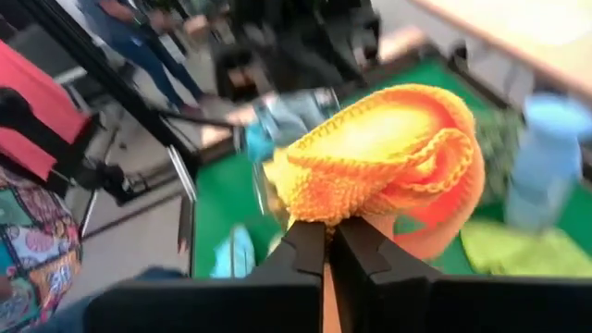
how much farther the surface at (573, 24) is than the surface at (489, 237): 8 inches
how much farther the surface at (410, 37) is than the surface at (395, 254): 33 inches
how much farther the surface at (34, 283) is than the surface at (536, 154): 74 inches
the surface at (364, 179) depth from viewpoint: 3 inches
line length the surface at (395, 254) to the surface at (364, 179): 1 inch
